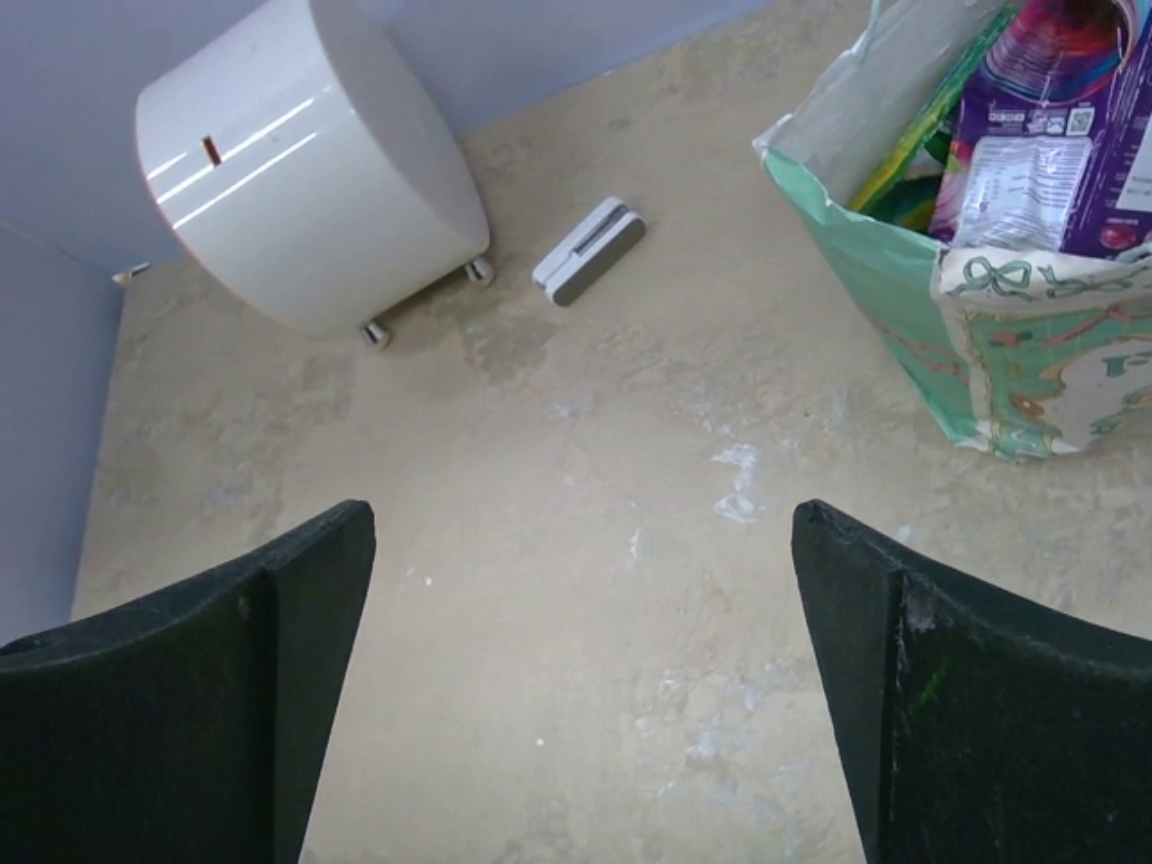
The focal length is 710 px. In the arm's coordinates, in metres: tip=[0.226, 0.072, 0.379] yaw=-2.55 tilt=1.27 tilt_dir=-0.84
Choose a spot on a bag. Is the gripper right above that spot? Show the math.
Bag: pixel (1021, 346)
Spot straight below the gripper: (818, 640)
Offset right in the image ≈ 0.121 m
Offset up in the image ≈ 0.110 m
Image right, in the arm's axes = (cos(yaw), sin(yaw)) = (cos(-2.55), sin(-2.55)) = (-0.830, -0.558)
Image up, in the arm's axes = (-sin(yaw), cos(yaw)) = (0.558, -0.830)
Move = offset right · image right + offset up · image up = 0.121 · (-0.830, -0.558) + 0.110 · (0.558, -0.830) = (-0.039, -0.159) m
Goal = tip + move = (0.226, 0.072) + (-0.039, -0.159) = (0.187, -0.087) m
Length of the move = √((-0.039)² + (-0.159)²) = 0.164 m
Lined up (within 0.02 m)? 0.164 ≥ 0.02, so no
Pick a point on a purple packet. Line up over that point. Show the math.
Purple packet: pixel (1050, 161)
Spot straight below the gripper: (818, 640)
Offset right in the image ≈ 0.153 m
Offset up in the image ≈ 0.209 m
Image right, in the arm's axes = (cos(yaw), sin(yaw)) = (cos(-2.55), sin(-2.55)) = (-0.830, -0.558)
Image up, in the arm's axes = (-sin(yaw), cos(yaw)) = (0.558, -0.830)
Move = offset right · image right + offset up · image up = 0.153 · (-0.830, -0.558) + 0.209 · (0.558, -0.830) = (-0.010, -0.259) m
Goal = tip + move = (0.226, 0.072) + (-0.010, -0.259) = (0.216, -0.187) m
Length of the move = √((-0.010)² + (-0.259)²) = 0.259 m
Lined up before moving (within 0.02 m)? 0.259 ≥ 0.02, so no
